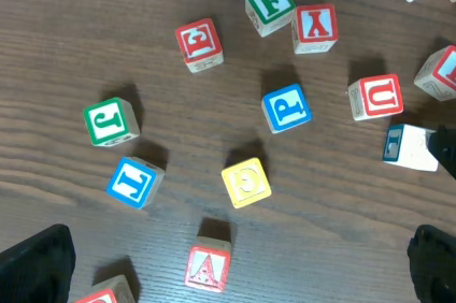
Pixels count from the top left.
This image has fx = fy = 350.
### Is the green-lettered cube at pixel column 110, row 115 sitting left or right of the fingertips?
The answer is left.

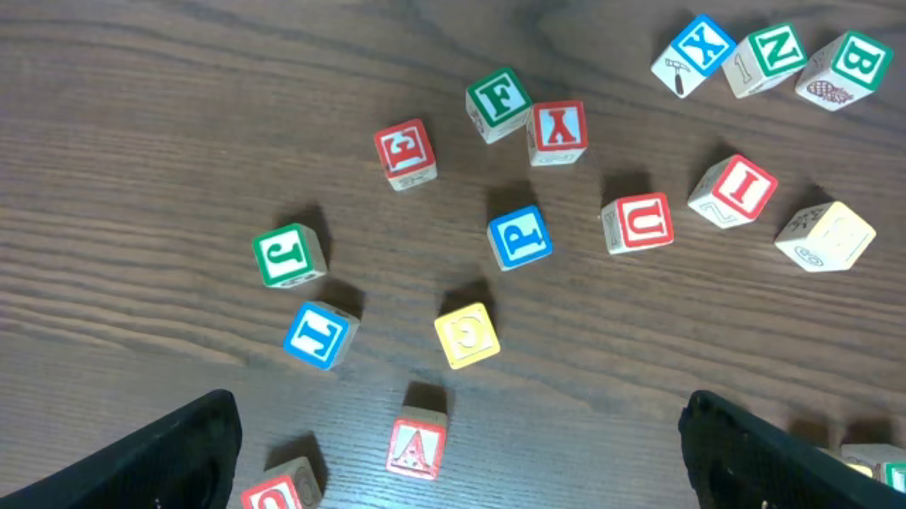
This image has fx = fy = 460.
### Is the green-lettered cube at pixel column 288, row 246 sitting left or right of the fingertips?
The answer is left.

